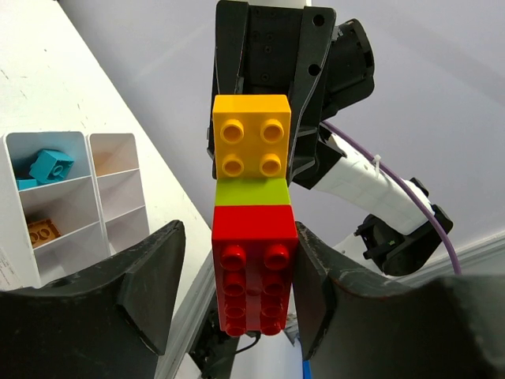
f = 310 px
Would a 0.8cm advance of the gripper leave its fingertips short of the spot where they're even with the yellow brick at (251, 122)? (Y/N)
Y
The lime green brick at (232, 191) stays where it is. Does the cyan lego at (51, 167) need to be moved left or right to reach it?
right
In this photo, with respect to the red lego at (255, 237), does the cyan lego at (51, 167) appear left or right?
left
If the gripper were moved 7cm forward, would its fingertips pass beyond the cyan lego at (51, 167)? (Y/N)
N
Horizontal direction for moving the cyan lego at (51, 167) to the yellow brick at (251, 122)? (left/right)
right
Depth check: is the red lego at (255, 237) closer to or farther from the camera than the cyan lego at (51, 167) is? Answer closer or farther.
closer
